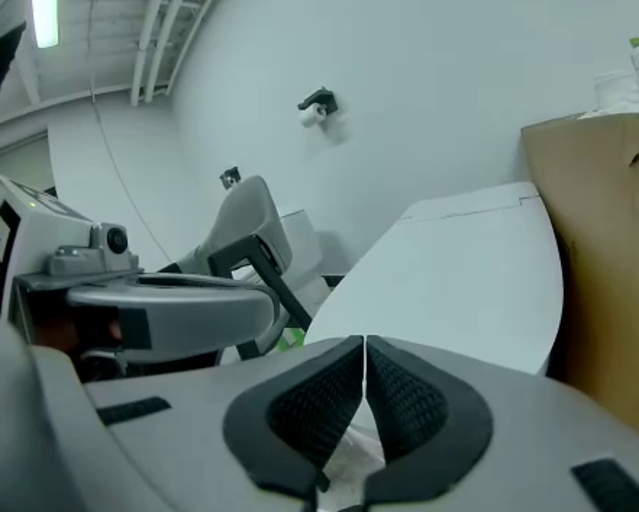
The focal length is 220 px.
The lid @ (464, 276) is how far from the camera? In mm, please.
275 millimetres

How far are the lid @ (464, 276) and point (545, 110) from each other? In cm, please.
73.0 centimetres

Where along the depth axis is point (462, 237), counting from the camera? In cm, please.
36.6 centimetres

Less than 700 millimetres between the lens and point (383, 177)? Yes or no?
no

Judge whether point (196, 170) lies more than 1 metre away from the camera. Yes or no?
yes

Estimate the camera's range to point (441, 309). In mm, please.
249 millimetres

